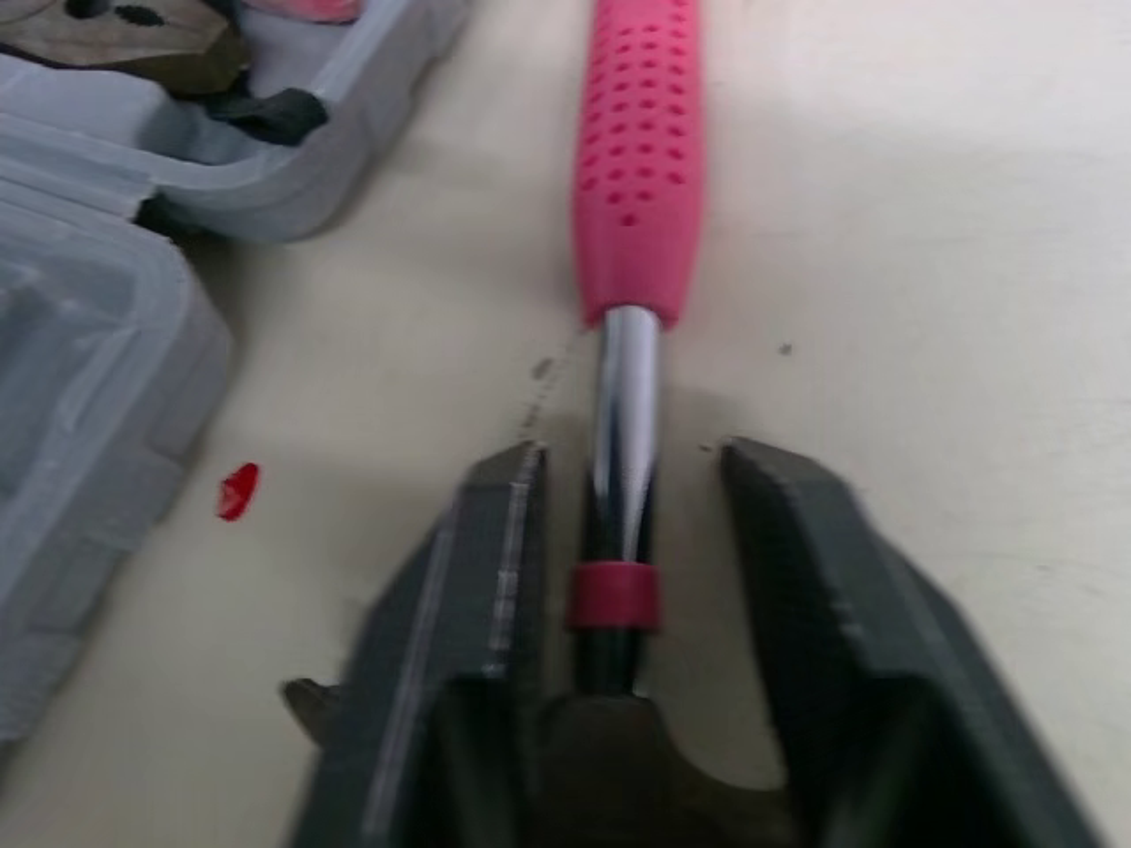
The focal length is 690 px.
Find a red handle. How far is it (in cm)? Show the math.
Position in the image: (638, 189)
Edge pixels: (578, 157), (700, 165)
Size in the image = sqrt((700 - 578)^2 + (165 - 157)^2) = 122 px
Real size: about 2.0 cm
Depth = focal length * real size / size in the image = 690 * 2.0 / 122 = 11.3 cm
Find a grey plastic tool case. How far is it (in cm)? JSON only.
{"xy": [115, 345], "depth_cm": 9.0}
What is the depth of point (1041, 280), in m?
0.111
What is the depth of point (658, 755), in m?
0.072
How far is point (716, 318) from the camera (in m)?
0.110
